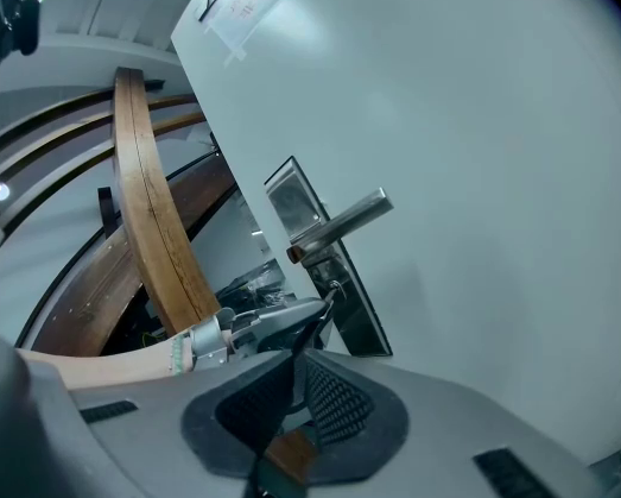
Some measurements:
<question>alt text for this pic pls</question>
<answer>Gripper near a pale door's metal lever, wooden beams behind</answer>
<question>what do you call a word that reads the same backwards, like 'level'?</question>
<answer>It's called a palindrome.</answer>
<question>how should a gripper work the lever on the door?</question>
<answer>Grip it near the free end and swing it down gently, without pulling until the latch releases.</answer>
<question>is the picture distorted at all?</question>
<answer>Yes, strong wide-angle curvature</answer>
<question>The lock plate at [324, 266] vs the surface at [412, 172]: is the first one nearer the camera? Return a boolean.</question>
<answer>false</answer>
<question>Find the depth of the surface at [450, 183]. Roughly is fine.</question>
<answer>The surface at [450, 183] sits about 15 centimeters away.</answer>
<question>depth from camera for the surface at [340, 208]
Roughly is fine.</question>
<answer>The camera is 22 centimeters from the surface at [340, 208].</answer>
<question>What depth does the camera see the surface at [344, 107] at? Roughly is fine.</question>
<answer>Approximately 18 centimeters.</answer>
